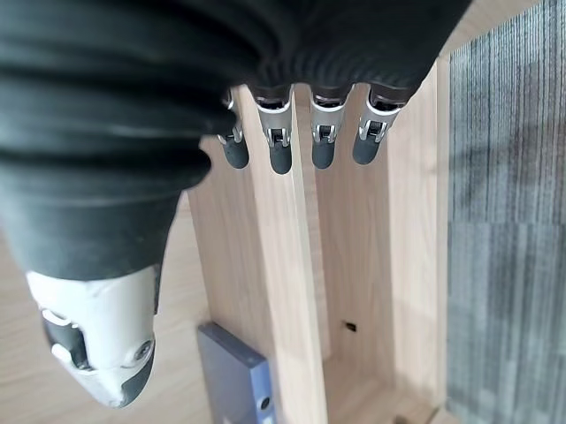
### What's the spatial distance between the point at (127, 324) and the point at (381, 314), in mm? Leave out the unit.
756

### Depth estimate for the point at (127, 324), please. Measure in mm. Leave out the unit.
64

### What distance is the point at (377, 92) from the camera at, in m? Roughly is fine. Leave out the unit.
0.11

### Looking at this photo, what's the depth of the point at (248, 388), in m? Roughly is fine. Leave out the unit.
0.50

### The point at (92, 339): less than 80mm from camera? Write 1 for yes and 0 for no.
1

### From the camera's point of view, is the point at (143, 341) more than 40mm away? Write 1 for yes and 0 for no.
1

